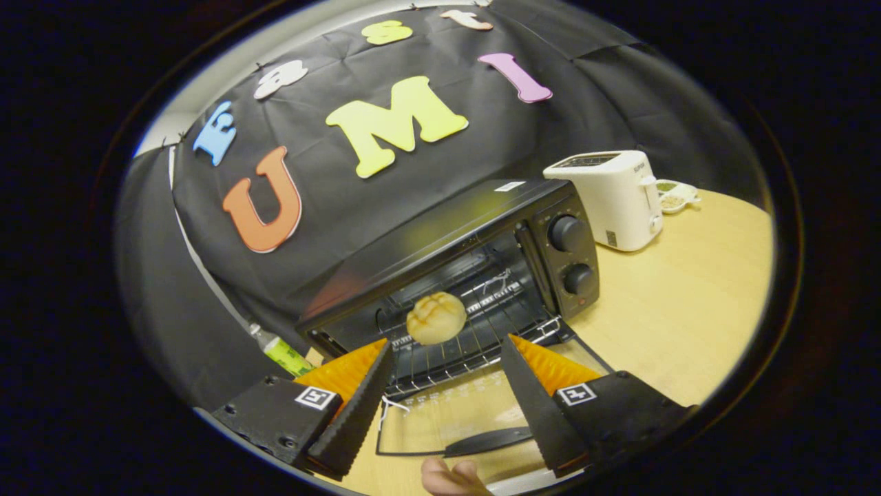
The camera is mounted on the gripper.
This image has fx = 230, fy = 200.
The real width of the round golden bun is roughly 0.066 m.
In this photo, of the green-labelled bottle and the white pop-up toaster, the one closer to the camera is the white pop-up toaster.
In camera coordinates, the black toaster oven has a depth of 0.173 m.
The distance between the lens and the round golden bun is 0.221 m.
